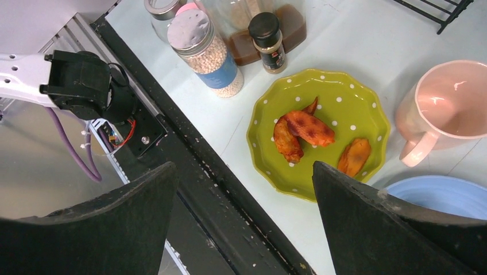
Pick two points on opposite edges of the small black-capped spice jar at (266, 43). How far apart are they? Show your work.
True span: about 3.8 cm
Edges: (254, 46), (282, 40)
Span in the image = sqrt((282 - 254)^2 + (46 - 40)^2) = 29 px
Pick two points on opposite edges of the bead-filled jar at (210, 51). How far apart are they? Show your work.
True span: about 5.5 cm
Edges: (189, 65), (224, 43)
Span in the image = sqrt((224 - 189)^2 + (65 - 43)^2) = 41 px
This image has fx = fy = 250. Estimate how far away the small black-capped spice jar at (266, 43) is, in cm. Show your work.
Distance = focal length * true span / span in the image = 250 * 3.8 / 29 = 32.8 cm
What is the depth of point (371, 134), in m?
0.341
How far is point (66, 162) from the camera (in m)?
0.488
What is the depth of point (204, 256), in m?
0.370
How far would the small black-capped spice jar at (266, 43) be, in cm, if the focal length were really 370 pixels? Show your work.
Distance = focal length * true span / span in the image = 370 * 3.8 / 29 = 48.5 cm
